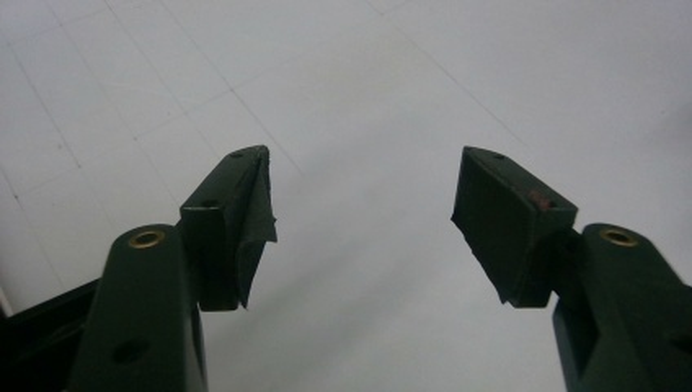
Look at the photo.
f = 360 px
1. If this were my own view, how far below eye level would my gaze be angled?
65°
